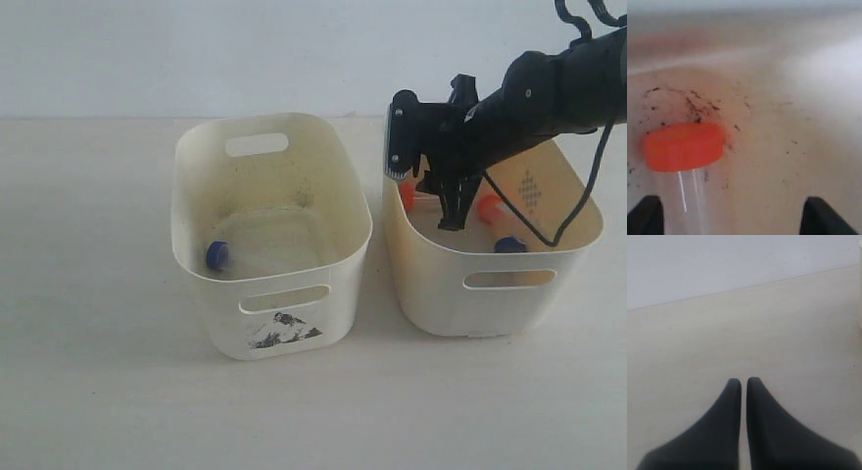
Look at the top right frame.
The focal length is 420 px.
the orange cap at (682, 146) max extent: 4 centimeters
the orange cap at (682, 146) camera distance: 17 centimeters
